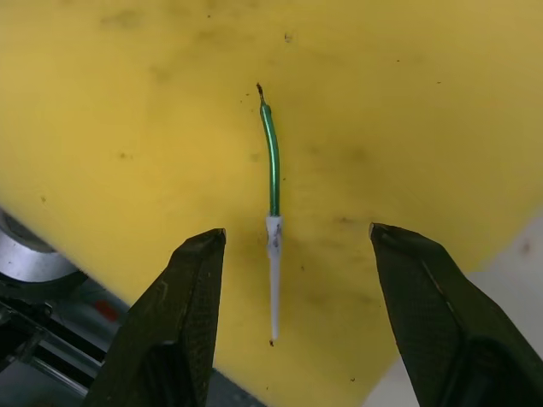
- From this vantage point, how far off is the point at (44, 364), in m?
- about 0.738 m
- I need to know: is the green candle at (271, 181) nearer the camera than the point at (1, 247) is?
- yes
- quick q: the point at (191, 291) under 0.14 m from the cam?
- yes
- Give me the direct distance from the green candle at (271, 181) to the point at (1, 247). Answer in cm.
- about 24.6 cm
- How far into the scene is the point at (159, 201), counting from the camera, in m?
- about 0.114 m
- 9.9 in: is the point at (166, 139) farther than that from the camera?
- no
